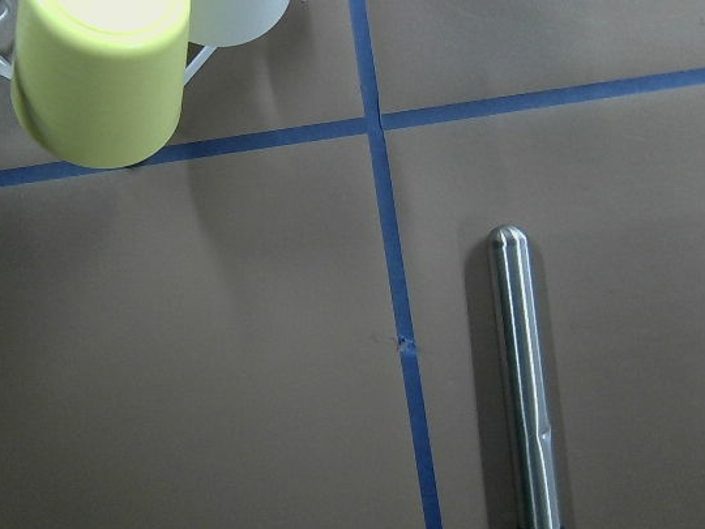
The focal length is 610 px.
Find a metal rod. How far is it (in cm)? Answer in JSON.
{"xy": [538, 496], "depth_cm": 34.2}
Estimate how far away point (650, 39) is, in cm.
36.1
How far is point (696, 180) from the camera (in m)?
0.361
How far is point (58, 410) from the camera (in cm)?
35.9
